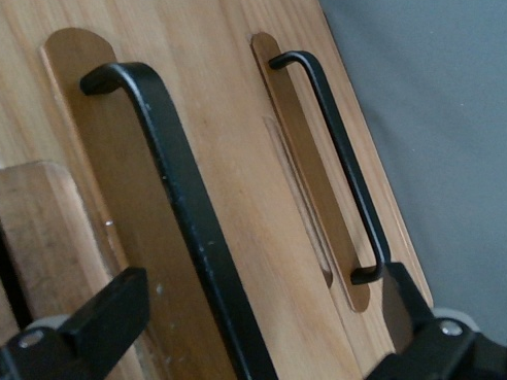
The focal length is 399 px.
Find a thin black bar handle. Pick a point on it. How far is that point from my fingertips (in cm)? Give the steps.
Where the fingertips would meet: at (260, 269), depth: about 15.5 cm
Thin black bar handle: at (173, 165), depth: about 13.7 cm
Ahead = object depth - fingertip depth = 13.7 - 15.5 = -1.8 cm
Right of the fingertips: about -2.9 cm
Down from the fingertips: about -4.2 cm
Total distance = sqrt(ahead^2 + right^2 + down^2) = sqrt((-1.8)^2 + (-2.9)^2 + (-4.2)^2) = 5.4 cm
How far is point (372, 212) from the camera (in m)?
0.261
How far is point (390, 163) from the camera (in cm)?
38.6
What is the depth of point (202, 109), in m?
0.203
